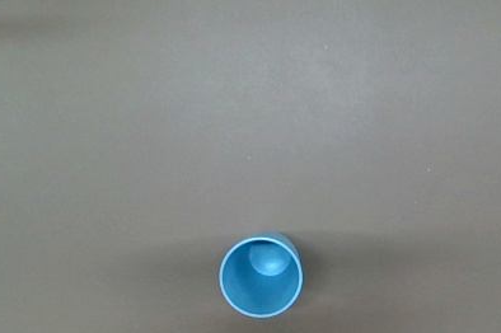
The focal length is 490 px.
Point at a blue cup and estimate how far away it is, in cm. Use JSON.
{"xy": [260, 271], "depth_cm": 57.4}
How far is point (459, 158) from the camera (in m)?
0.549
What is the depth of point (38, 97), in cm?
52.9
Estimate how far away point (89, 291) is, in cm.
57.3
